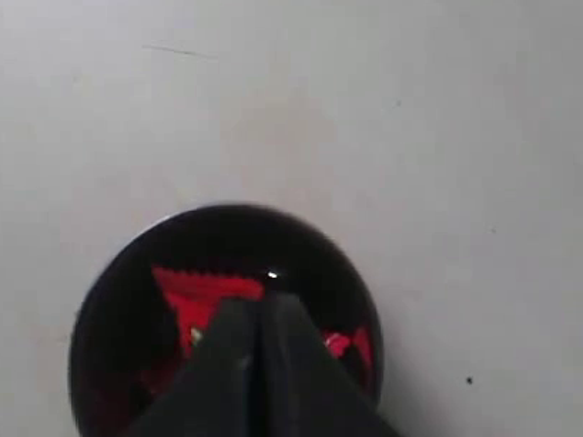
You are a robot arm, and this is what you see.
* **viewer distance to the point at 511,269:** 9.2 inches.
* **the point at 418,44/the point at 76,339 farther from lens:** The point at 418,44.
* **viewer distance to the point at 134,264:** 6.2 inches.
* **the point at 262,141 depth value:** 9.3 inches.
* **the point at 562,37 depth estimate:** 9.7 inches.
* **true distance the point at 76,339 to the point at 262,141:** 4.2 inches.
* **the point at 562,37 ↔ the point at 99,16 distance:** 6.4 inches.
* **Euclidean the point at 511,269–the point at 418,44:** 3.2 inches.
